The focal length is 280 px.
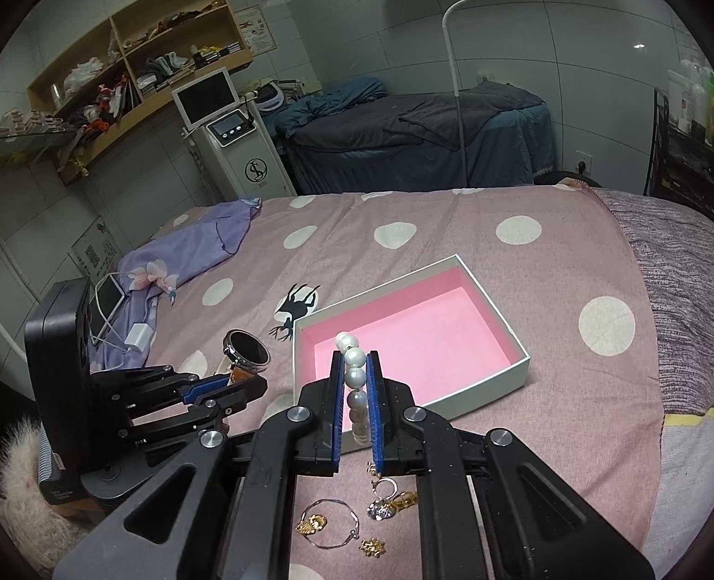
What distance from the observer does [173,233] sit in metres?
0.614

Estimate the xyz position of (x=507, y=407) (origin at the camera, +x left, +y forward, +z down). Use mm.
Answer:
(-129, 203, 101)

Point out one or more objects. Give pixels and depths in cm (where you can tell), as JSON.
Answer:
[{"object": "small gold flower-shaped earring", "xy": [372, 548]}, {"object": "gold charm", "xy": [315, 523], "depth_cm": 18.1}, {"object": "lilac floral cloth", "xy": [189, 247], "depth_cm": 59.5}, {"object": "white charger", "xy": [138, 337], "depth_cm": 43.1}]

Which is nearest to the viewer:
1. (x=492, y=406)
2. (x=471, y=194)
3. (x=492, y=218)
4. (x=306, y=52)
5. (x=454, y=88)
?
(x=492, y=406)

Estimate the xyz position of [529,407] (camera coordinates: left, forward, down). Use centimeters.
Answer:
(-14.7, 19.3, 10.0)

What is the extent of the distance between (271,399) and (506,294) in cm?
29.1

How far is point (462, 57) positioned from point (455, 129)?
0.819 m

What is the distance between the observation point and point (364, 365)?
12.3cm

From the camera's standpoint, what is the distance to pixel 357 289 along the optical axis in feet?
1.253

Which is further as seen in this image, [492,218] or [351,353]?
[492,218]

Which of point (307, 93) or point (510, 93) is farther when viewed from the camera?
point (307, 93)

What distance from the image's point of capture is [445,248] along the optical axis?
0.379 m

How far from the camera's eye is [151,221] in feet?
5.092

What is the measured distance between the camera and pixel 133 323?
0.460 m

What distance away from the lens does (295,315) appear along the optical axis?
1.269 feet

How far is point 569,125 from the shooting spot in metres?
0.816

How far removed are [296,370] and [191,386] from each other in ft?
0.384

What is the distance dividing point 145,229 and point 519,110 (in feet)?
7.252
